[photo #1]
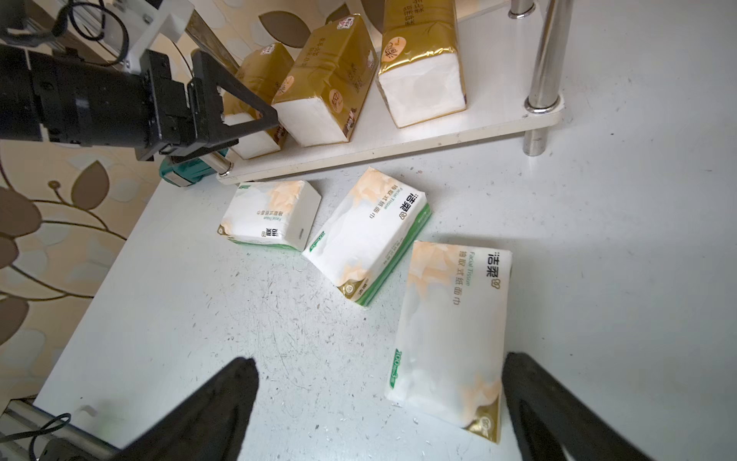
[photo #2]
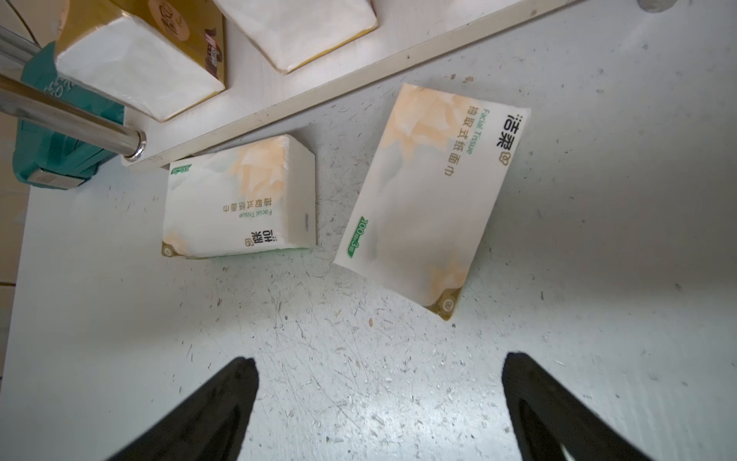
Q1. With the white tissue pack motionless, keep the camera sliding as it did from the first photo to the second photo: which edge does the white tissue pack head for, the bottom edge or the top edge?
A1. The top edge

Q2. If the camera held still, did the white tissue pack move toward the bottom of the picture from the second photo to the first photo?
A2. Yes

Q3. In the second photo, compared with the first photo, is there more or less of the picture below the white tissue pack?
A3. More

